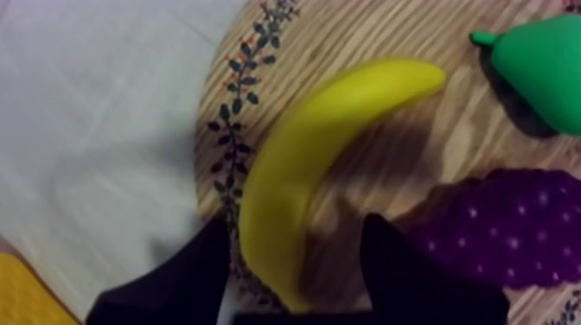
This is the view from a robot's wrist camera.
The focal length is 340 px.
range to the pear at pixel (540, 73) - 14 cm
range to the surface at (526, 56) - 14 cm
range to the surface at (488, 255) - 14 cm
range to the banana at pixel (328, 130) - 16 cm
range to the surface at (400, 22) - 18 cm
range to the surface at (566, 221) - 13 cm
